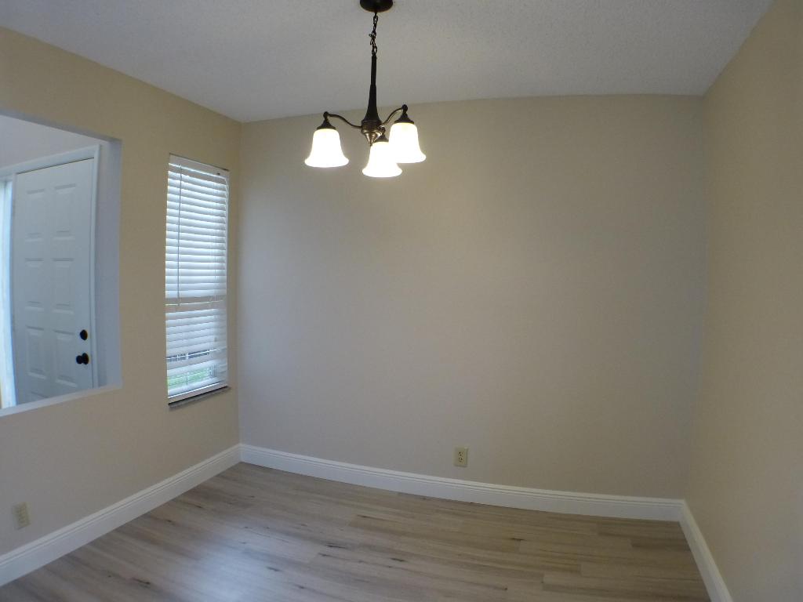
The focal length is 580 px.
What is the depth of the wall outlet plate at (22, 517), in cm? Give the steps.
Opposite edges: (20, 503), (24, 528)
Physical span ≈ 10.7 cm
Span in pixels = √((24 - 20)² + (528 - 503)²) = 25 px
Depth = focal length · physical span / span in pixels = 580 · 10.7 / 25 = 248.2 cm
